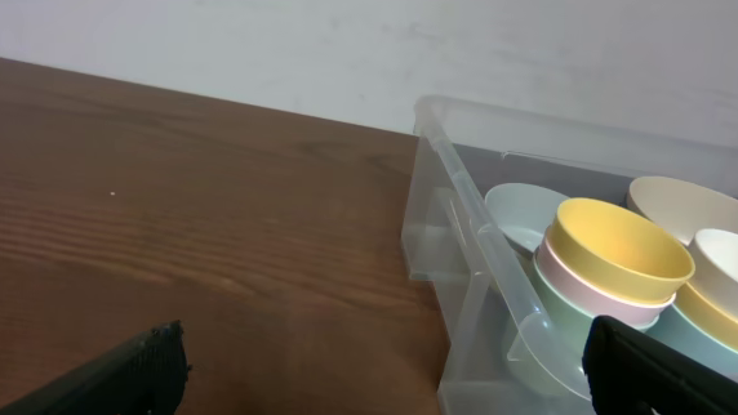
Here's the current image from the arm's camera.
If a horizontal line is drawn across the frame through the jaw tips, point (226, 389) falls below it.
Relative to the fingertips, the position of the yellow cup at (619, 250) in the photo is higher.
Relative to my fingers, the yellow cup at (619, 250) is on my right.
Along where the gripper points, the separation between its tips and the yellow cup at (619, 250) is 135 millimeters.
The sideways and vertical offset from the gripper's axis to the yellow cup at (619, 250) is 144 millimeters to the right and 66 millimeters down.
